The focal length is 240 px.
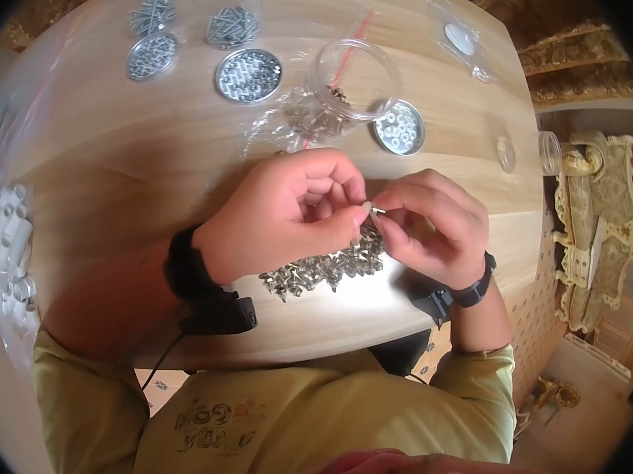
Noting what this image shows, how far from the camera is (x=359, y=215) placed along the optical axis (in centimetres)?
17.2

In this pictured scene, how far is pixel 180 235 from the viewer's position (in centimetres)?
17.3

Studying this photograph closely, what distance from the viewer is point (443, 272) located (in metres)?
0.183

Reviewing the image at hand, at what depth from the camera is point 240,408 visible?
0.178m

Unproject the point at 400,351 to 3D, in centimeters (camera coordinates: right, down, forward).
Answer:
(15.7, 21.0, 39.6)

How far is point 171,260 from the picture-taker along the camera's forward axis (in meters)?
0.162

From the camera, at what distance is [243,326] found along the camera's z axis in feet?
0.632

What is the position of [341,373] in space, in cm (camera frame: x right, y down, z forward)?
(3.4, 17.8, 28.3)

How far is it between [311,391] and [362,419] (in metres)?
0.066

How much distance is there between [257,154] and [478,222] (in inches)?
7.88

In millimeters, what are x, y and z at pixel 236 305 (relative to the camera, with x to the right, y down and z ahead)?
(-68, 58, 193)

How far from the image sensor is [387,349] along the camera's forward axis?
0.390 m

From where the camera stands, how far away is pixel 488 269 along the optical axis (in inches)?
8.52

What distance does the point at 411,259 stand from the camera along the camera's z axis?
0.185m
